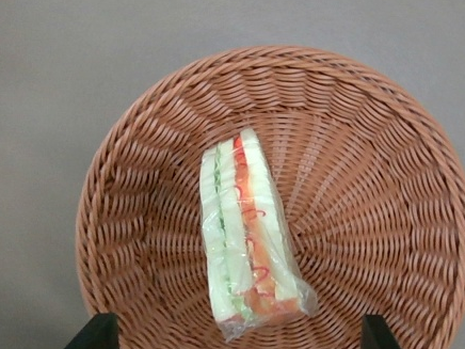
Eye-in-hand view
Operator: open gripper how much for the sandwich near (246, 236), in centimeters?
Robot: 5.3
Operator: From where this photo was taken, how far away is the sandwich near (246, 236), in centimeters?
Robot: 24.5
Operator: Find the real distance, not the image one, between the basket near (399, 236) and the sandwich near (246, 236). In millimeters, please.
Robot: 149
